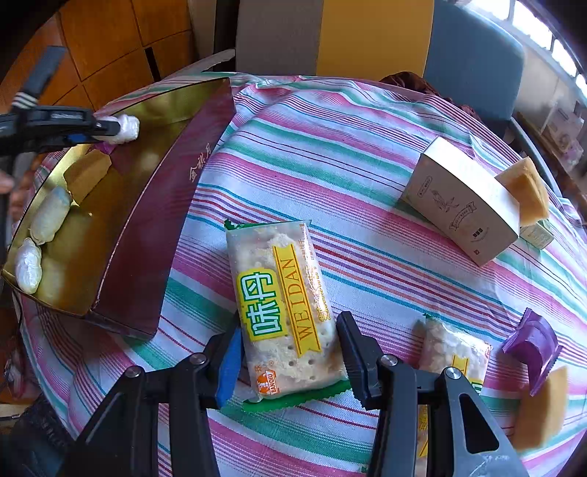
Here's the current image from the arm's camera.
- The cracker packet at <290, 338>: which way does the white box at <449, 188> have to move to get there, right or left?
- left
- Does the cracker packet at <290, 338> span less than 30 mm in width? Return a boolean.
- false
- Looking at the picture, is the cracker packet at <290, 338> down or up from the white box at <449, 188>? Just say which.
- down
